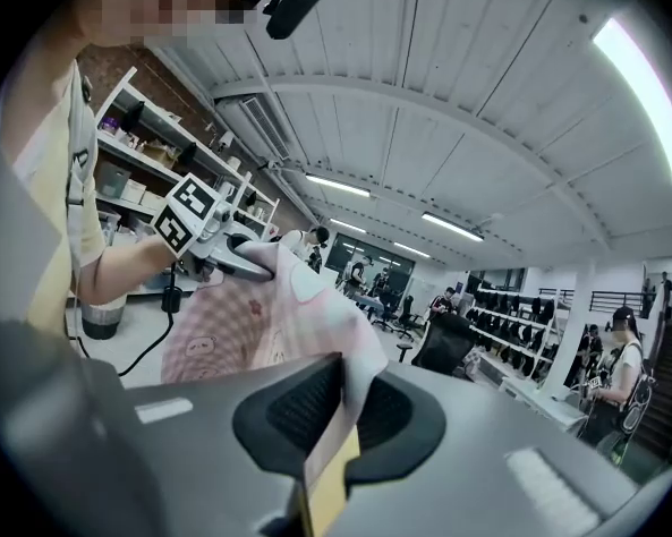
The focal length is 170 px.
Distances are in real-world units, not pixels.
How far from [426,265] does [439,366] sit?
430.1 centimetres

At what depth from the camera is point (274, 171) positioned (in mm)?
3194

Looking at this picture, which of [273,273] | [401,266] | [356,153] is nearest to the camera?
[273,273]

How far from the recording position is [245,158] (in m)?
2.693

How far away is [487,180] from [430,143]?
88.2 centimetres

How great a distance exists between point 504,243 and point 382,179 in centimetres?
277.8

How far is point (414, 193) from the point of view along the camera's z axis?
8.743 ft

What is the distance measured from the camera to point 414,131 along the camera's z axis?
1.478 m

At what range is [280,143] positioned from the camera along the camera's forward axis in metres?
2.282

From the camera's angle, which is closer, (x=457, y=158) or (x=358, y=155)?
(x=457, y=158)

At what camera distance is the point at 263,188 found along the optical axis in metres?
3.557

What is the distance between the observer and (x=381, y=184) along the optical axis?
285.0cm

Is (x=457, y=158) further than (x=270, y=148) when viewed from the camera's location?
No

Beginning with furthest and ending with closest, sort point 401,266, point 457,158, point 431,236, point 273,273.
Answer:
point 401,266 → point 431,236 → point 457,158 → point 273,273

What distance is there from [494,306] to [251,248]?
390.1 centimetres

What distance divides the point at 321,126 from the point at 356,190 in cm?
114.7

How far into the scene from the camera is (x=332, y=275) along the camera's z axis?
2.271 metres

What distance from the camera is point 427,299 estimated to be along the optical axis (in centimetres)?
500.5

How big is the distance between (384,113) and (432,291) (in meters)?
5.027

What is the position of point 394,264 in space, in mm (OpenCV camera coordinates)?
(1822, -126, 5102)

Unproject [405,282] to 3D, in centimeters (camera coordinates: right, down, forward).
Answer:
(214.7, 44.0, 505.3)

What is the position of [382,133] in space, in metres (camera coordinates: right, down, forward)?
(0.537, -1.634, 1.704)

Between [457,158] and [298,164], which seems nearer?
[457,158]
